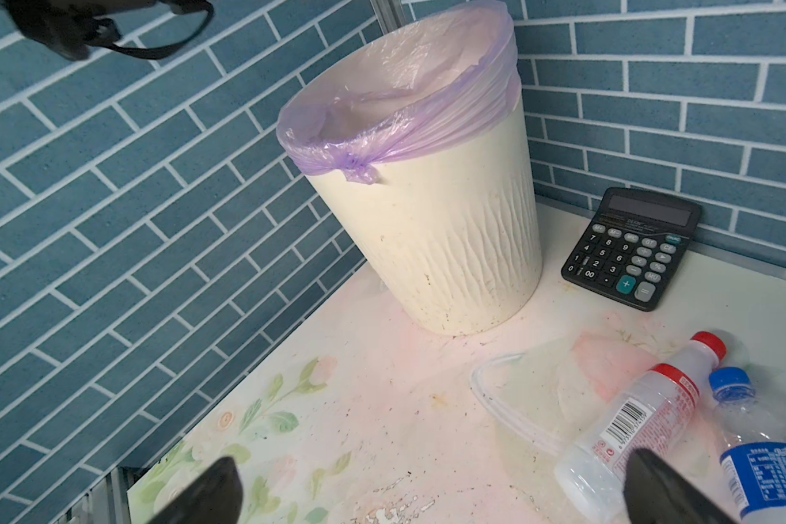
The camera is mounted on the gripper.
If a box is put right beside the blue-labelled bottle located at (769,468) on its right-hand side in the picture, is it horizontally closer to the red-capped bottle located at (637,421) than the blue-labelled bottle located at (769,468) is?
no
A curtain drawn sideways across the camera's view hides the red-capped bottle located at (637,421) sooner than the blue-labelled bottle located at (769,468). Was it drawn from the left or right?
left
